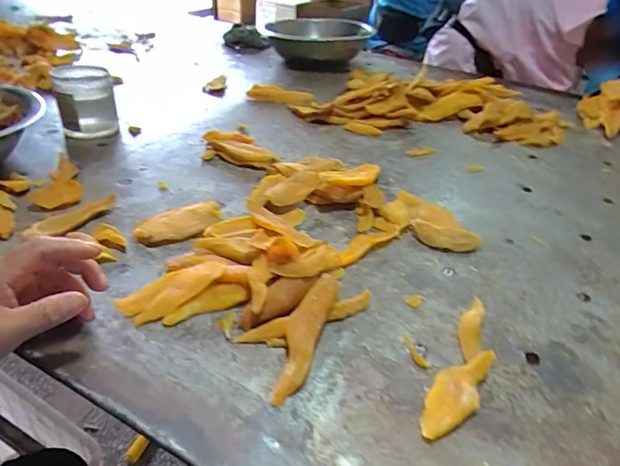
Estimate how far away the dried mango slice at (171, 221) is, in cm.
51.3
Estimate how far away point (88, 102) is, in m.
0.659
